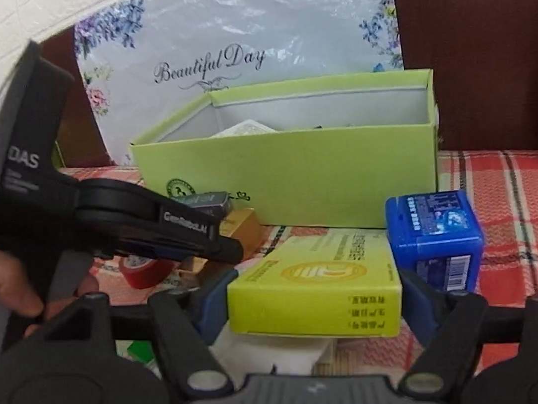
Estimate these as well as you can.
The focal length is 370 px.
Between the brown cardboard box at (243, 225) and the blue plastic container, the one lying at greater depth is the brown cardboard box.
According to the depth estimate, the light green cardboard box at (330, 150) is 27 centimeters from the camera.
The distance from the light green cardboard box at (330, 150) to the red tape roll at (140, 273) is 18 centimeters.
